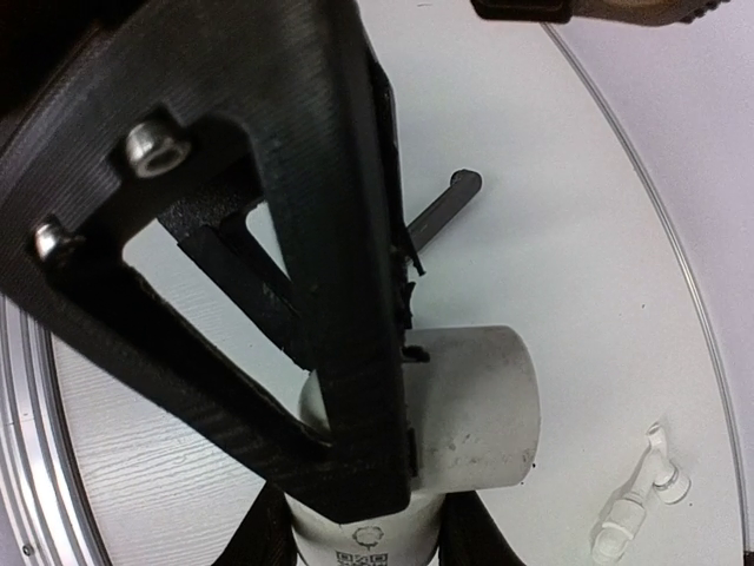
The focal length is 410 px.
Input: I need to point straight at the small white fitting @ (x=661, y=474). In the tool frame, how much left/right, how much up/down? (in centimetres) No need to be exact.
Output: 30 cm to the right, then 23 cm down
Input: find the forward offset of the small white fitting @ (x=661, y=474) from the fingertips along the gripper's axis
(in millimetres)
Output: 130 mm
